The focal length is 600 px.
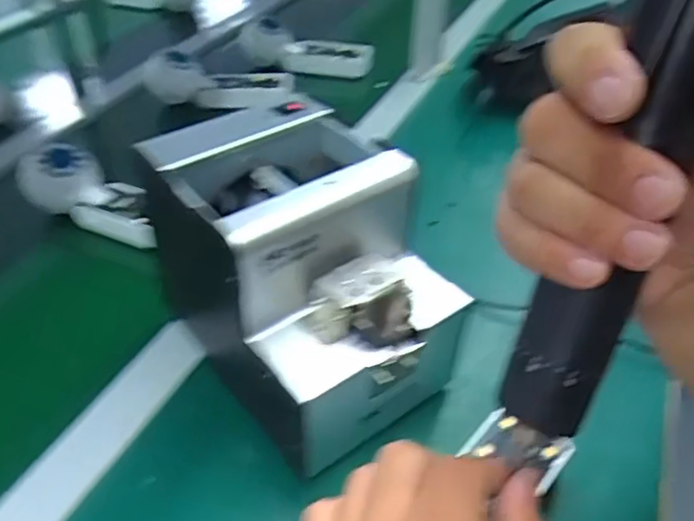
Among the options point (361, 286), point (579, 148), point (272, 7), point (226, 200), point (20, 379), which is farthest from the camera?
point (272, 7)

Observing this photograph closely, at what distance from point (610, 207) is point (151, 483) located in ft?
0.944

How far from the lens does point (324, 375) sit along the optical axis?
0.317 metres

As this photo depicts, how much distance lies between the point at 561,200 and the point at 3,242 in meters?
0.530

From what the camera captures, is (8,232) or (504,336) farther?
(8,232)

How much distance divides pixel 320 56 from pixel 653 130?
2.111 feet

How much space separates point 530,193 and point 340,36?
136.0cm

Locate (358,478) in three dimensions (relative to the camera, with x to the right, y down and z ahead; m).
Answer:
(0.005, 0.088, 0.245)

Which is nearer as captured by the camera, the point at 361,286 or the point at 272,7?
the point at 361,286

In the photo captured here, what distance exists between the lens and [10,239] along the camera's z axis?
55.5 cm

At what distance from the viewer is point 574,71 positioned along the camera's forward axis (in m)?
0.195

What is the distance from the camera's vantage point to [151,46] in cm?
107.2

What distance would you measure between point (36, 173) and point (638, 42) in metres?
0.482

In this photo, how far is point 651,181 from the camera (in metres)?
0.192

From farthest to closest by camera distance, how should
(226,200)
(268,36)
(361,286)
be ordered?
(268,36) > (226,200) > (361,286)

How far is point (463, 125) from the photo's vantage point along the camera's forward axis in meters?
0.688

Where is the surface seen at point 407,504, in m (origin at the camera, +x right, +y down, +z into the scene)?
(0.021, 0.086, 0.214)

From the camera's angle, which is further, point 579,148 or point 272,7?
point 272,7

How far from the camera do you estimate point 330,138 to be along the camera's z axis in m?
0.393

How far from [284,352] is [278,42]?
1.870 ft

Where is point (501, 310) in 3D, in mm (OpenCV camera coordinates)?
(118, 38, 471)

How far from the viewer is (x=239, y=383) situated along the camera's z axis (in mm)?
396

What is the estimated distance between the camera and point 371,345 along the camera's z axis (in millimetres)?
337
